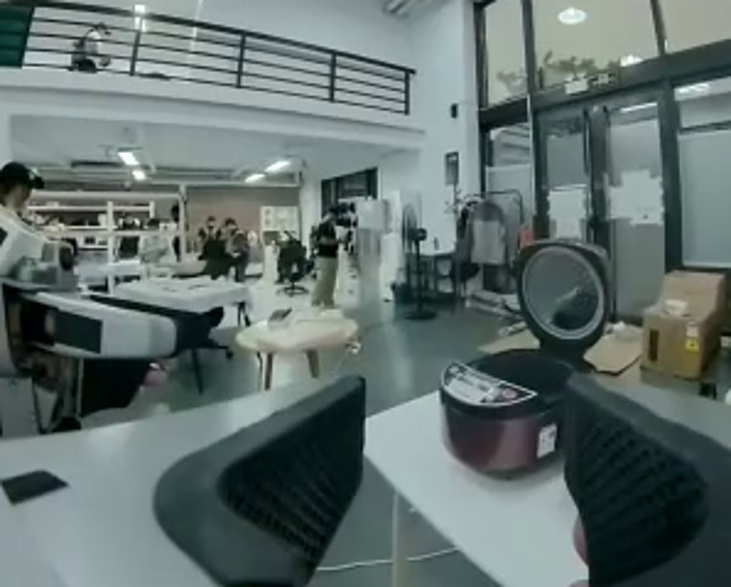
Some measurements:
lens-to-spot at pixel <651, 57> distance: 2.30 metres
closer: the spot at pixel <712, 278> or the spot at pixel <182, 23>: the spot at pixel <712, 278>
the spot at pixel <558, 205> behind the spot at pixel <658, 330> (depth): 1.43 metres
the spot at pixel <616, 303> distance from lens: 3.28 metres
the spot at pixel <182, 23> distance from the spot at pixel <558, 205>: 4.78 metres
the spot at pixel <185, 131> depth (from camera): 4.03 metres
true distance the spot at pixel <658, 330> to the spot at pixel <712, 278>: 0.67 metres
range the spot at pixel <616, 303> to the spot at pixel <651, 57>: 2.55 metres
